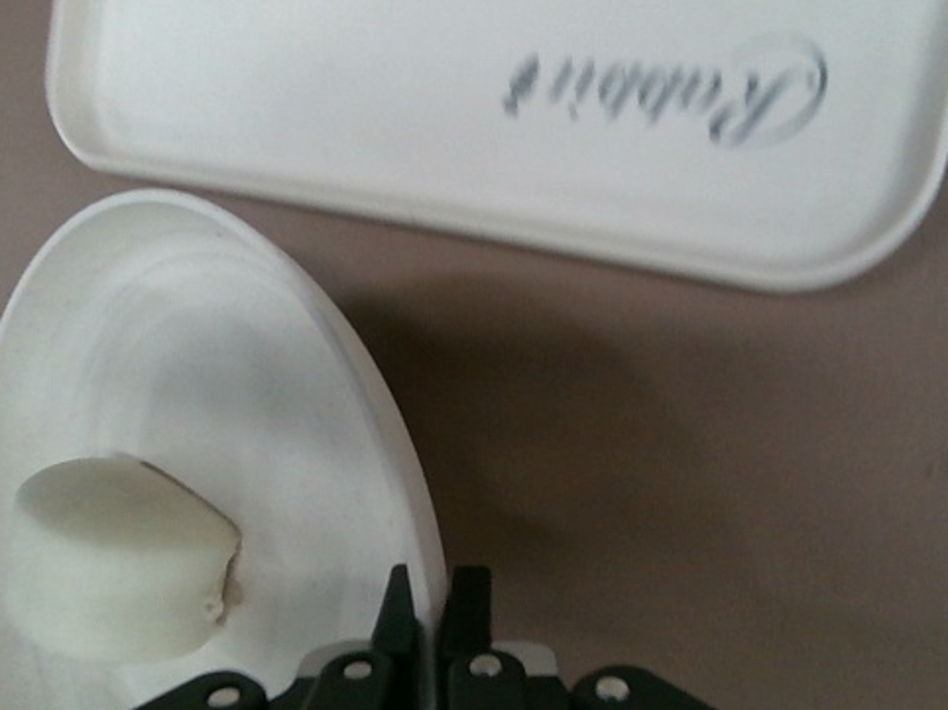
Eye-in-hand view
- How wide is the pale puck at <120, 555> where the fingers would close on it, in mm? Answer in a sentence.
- The real-world width of the pale puck at <120, 555> is close to 54 millimetres.
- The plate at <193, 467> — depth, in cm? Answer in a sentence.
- In camera coordinates, the plate at <193, 467> has a depth of 21.1 centimetres.
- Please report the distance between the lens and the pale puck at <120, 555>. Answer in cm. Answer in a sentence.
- In this image, the depth of the pale puck at <120, 555> is roughly 19.2 centimetres.
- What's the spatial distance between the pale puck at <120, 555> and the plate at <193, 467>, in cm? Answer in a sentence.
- Measured in 3D, the distance from the pale puck at <120, 555> to the plate at <193, 467> is 2.9 centimetres.
